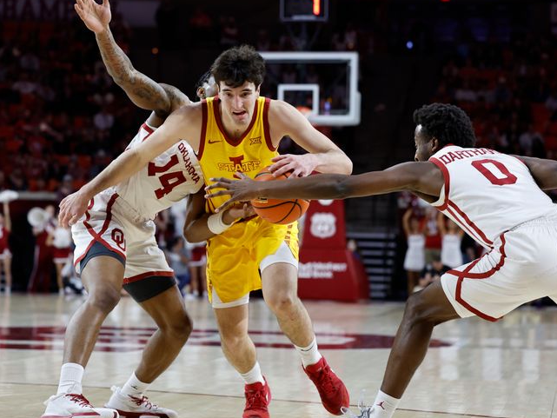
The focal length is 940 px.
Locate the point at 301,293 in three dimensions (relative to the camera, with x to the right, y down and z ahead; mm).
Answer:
(367, 1317, 14700)

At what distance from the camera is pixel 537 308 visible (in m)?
14.2

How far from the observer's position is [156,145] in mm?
4529

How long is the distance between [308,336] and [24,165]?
47.8 ft

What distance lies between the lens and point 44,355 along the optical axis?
24.4ft

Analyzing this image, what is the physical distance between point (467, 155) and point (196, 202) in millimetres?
1585

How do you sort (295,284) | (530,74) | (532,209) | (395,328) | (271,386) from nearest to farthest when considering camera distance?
(532,209) < (295,284) < (271,386) < (395,328) < (530,74)

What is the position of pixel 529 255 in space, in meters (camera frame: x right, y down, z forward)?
(1.05, 0.19, 3.92)

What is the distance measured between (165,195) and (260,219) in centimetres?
56

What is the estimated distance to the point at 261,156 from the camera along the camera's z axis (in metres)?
4.75

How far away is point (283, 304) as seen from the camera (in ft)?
15.6

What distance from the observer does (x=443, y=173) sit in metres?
4.05

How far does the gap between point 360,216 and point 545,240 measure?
1388cm

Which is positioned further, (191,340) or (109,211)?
(191,340)

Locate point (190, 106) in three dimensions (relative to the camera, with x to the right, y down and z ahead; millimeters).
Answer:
(-434, -508, 4669)

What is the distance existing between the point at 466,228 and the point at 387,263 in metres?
12.0

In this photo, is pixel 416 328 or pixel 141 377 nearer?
pixel 416 328

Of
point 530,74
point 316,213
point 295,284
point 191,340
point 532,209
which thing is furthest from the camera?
point 530,74

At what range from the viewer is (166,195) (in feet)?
16.8

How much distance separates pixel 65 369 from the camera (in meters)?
4.23

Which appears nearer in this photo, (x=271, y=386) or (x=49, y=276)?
(x=271, y=386)

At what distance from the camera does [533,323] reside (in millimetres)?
11555

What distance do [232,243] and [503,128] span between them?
14.4m
